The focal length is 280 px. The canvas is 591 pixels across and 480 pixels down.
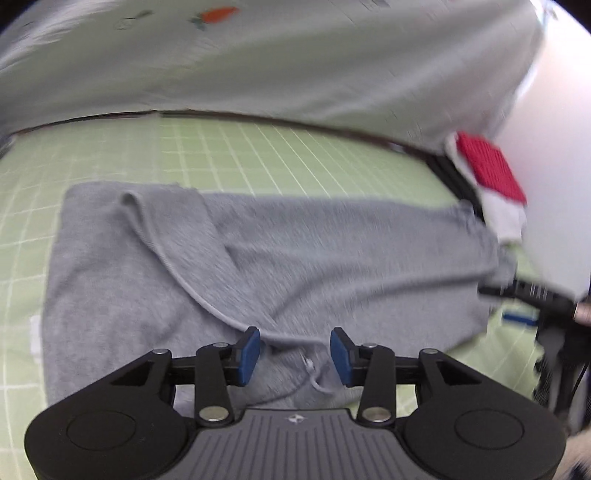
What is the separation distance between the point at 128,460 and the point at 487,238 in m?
0.585

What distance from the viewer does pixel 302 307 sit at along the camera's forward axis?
8.13 inches

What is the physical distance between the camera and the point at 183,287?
0.168 m

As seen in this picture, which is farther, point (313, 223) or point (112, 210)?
point (313, 223)

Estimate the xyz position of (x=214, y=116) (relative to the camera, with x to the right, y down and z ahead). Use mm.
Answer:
(-139, -263, 413)

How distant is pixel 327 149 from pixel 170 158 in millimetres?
281

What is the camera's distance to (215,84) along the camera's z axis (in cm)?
36.5

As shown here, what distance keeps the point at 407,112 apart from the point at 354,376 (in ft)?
2.105

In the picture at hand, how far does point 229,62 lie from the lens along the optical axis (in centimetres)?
34.1

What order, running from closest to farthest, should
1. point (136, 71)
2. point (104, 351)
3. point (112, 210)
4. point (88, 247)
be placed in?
1. point (104, 351)
2. point (88, 247)
3. point (112, 210)
4. point (136, 71)

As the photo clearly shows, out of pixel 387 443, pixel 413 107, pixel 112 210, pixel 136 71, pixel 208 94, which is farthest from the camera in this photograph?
pixel 413 107

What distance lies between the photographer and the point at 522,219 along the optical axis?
0.541 m

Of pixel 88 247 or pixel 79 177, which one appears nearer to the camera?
pixel 88 247

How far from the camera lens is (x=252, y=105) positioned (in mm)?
424

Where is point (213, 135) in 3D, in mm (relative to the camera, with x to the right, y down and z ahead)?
(-122, -197, 364)

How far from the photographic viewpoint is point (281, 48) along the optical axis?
1.141 ft

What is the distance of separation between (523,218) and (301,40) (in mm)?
686

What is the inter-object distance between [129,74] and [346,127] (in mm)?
445

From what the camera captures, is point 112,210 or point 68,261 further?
point 112,210

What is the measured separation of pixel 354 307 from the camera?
0.745 ft

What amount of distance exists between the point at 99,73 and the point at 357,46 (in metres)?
0.446

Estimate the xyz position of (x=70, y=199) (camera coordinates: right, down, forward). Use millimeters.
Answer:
(-178, -54, 159)

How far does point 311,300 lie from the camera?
0.214 metres
